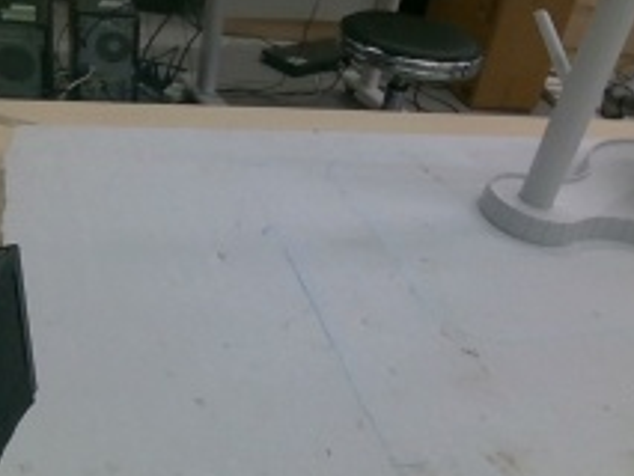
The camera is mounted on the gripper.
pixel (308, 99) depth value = 216.7 centimeters
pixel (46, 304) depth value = 25.0 centimeters
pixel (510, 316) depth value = 30.9 centimeters
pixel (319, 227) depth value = 33.8 centimeters
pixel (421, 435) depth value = 23.7 centimeters
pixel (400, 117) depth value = 53.8 centimeters
